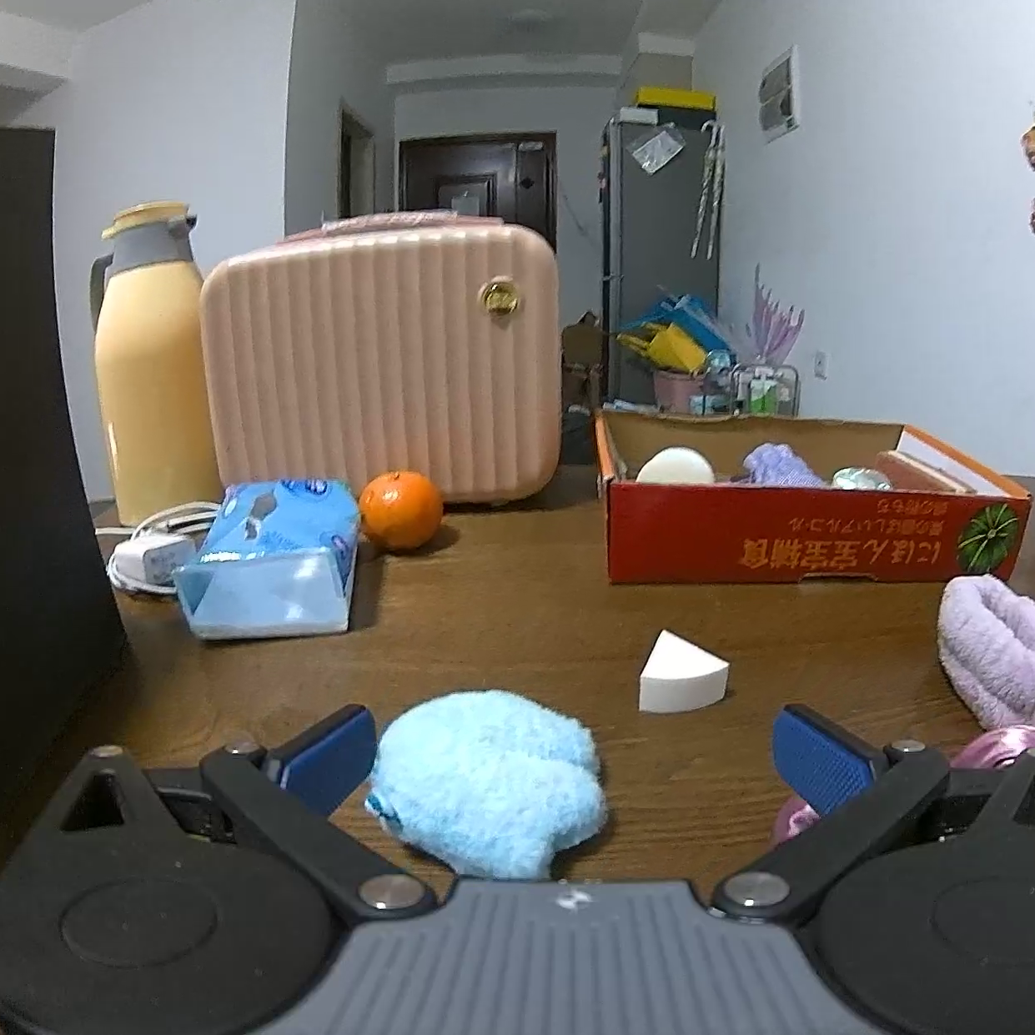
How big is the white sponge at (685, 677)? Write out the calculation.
Physical size: about 3.5 cm
Edges: (670, 713), (699, 648)
Apparent size = sqrt((699 - 670)^2 + (713 - 648)^2) = 71 px
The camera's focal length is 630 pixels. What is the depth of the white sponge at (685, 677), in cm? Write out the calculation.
Depth = focal length * physical size / apparent size = 630 * 3.5 / 71 = 31.1 cm
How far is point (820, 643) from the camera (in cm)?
34.4
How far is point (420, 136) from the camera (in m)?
3.821
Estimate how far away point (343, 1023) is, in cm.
3.8
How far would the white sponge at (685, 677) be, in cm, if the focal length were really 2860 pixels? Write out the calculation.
Depth = focal length * physical size / apparent size = 2860 * 3.5 / 71 = 141.0 cm
